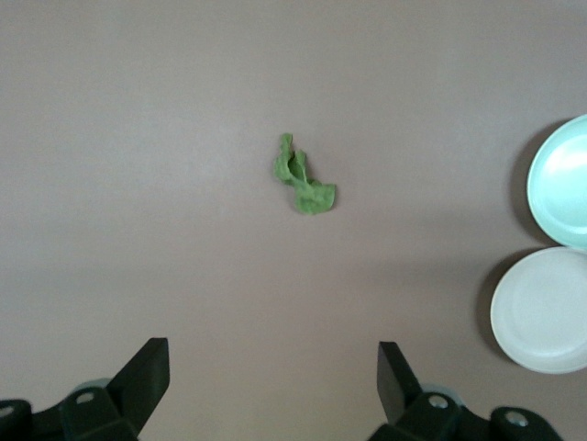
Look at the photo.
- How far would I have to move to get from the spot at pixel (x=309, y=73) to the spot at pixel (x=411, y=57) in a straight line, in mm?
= 153
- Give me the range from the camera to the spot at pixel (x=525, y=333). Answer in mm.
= 559
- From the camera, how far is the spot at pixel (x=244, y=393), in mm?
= 610
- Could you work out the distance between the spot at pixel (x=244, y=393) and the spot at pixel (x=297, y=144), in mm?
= 429
